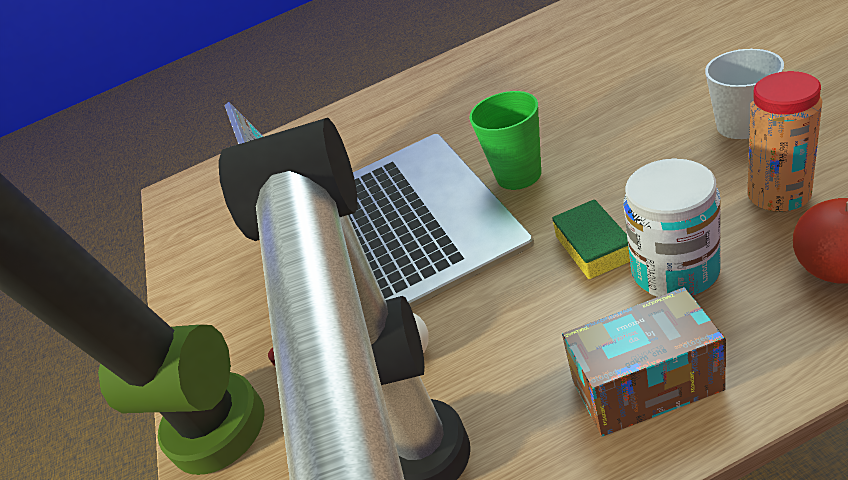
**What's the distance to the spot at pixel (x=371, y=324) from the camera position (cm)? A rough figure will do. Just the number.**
50

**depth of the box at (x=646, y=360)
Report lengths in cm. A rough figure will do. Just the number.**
57

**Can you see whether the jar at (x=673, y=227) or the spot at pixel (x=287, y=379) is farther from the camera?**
jar at (x=673, y=227)

